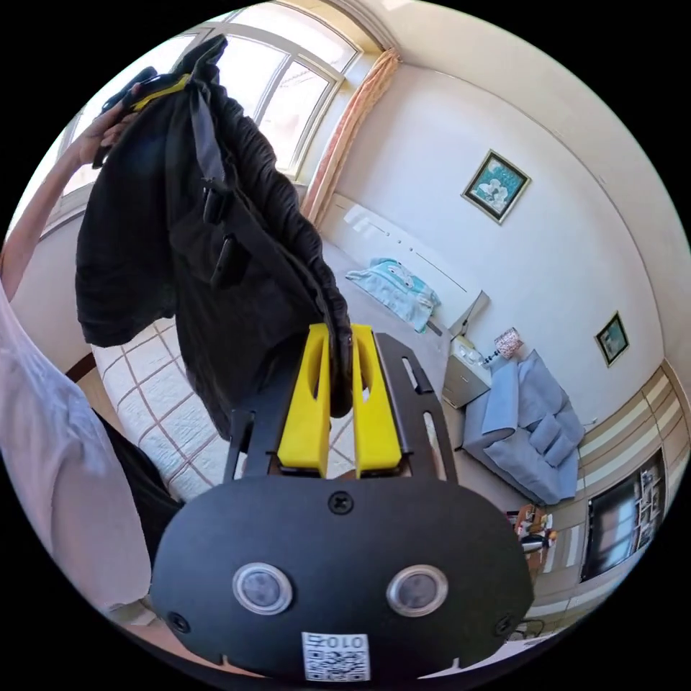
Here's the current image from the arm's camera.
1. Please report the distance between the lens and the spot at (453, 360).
205 cm.
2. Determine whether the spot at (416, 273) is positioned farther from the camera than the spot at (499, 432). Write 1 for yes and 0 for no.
1
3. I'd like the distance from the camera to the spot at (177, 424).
61 cm.
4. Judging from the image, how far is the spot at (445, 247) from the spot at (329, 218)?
153 cm.
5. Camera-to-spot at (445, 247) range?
193 cm.
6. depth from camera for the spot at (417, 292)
202 cm.
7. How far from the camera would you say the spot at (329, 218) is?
232 cm.
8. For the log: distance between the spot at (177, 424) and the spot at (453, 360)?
239 cm.
